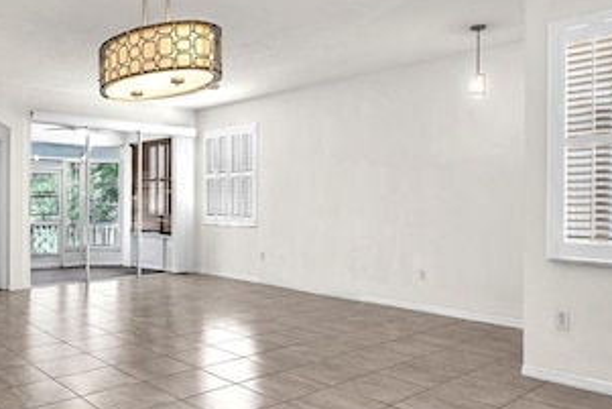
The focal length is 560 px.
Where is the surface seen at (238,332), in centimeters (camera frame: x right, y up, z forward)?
(-64, -118, 515)

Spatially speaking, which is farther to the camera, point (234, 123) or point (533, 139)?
point (234, 123)

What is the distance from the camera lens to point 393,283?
21.9 ft

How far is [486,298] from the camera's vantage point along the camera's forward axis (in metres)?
5.87

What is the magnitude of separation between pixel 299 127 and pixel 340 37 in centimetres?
238

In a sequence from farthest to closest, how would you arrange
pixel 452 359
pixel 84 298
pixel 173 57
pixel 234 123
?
pixel 234 123
pixel 84 298
pixel 452 359
pixel 173 57

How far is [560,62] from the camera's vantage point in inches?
156

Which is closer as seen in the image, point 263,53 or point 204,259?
point 263,53

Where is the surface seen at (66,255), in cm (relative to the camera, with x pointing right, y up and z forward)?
(-457, -96, 1018)

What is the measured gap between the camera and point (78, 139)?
9.56m

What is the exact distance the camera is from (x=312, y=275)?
7.56m

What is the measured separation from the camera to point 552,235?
13.2 ft

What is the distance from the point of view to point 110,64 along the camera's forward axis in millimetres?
2120

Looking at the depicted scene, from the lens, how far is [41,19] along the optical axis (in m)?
4.57

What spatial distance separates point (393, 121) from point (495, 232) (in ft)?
5.71

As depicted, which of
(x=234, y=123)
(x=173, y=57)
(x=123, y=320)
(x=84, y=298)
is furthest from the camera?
(x=234, y=123)

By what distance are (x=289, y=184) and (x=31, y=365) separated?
4.50m

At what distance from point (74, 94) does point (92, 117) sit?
0.44 meters

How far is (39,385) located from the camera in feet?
11.6

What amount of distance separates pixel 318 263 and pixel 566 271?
3.84m

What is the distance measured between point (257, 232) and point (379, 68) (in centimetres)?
308

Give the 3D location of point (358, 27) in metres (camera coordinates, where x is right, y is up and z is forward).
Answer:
(0.45, 1.60, 5.11)

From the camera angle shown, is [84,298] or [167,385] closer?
[167,385]
